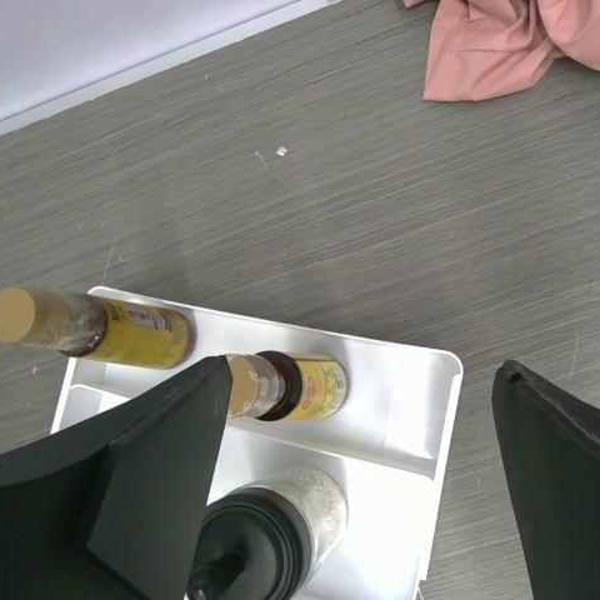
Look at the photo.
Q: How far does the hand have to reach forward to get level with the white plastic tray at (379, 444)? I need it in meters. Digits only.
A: 0.082
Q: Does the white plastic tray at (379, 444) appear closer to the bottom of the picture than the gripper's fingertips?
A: yes
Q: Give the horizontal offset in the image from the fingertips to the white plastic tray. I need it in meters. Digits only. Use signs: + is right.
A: +0.012
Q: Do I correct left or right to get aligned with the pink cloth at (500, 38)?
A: right
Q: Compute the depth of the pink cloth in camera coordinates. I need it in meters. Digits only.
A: 0.370
